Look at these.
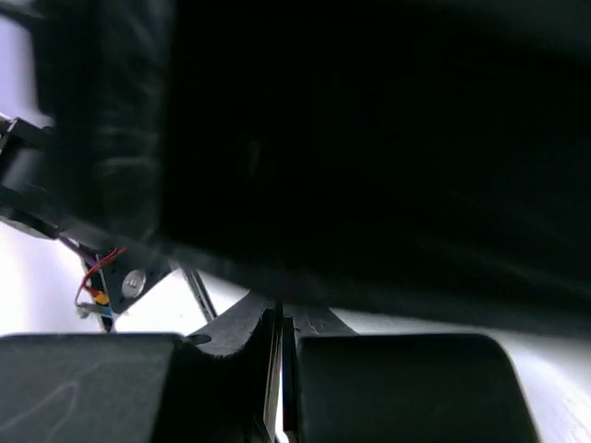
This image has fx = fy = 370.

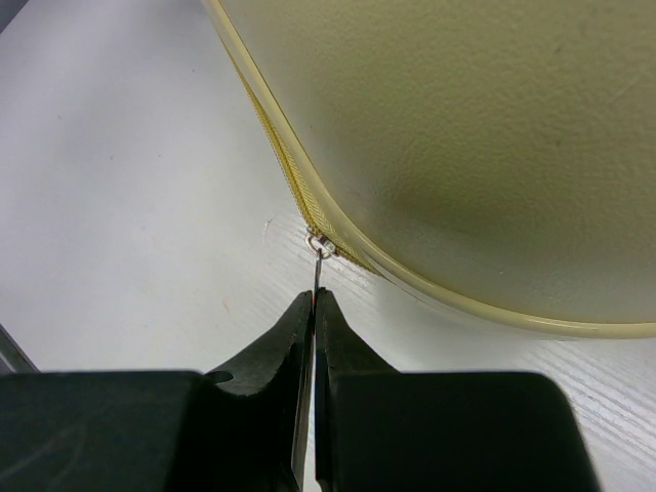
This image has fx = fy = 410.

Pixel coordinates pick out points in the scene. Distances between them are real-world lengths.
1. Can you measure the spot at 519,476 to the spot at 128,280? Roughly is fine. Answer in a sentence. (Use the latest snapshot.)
In the real scene, the spot at 519,476 and the spot at 128,280 are separated by 329 mm, point to point.
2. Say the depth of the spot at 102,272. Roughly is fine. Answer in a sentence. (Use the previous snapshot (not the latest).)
From the lens, the spot at 102,272 is about 383 mm away.
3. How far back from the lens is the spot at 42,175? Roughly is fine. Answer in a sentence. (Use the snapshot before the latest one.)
Looking through the camera, the spot at 42,175 is about 317 mm away.
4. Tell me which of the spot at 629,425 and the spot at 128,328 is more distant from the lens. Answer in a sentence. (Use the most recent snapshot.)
Of the pair the spot at 629,425 and the spot at 128,328, the one farther out is the spot at 128,328.
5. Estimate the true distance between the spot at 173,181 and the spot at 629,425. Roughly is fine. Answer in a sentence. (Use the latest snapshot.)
A straight line from the spot at 173,181 to the spot at 629,425 would be 332 mm long.
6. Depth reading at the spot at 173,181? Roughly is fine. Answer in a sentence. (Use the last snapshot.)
Seen from the camera, the spot at 173,181 lies at a depth of 325 mm.
